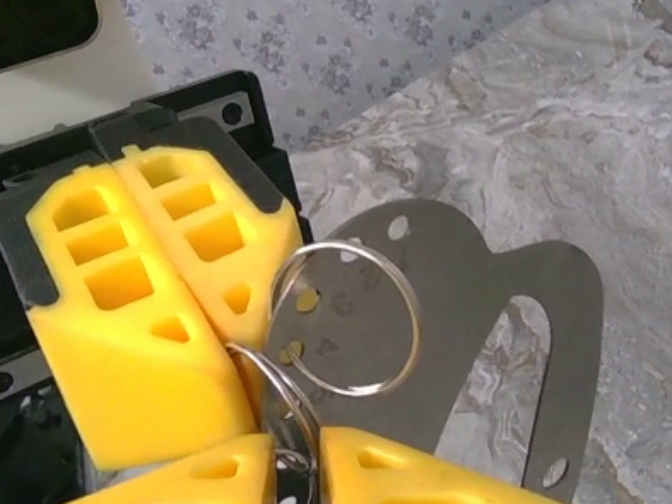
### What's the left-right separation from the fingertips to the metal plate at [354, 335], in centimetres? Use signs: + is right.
1.1

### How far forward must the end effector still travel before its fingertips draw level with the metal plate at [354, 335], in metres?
0.037

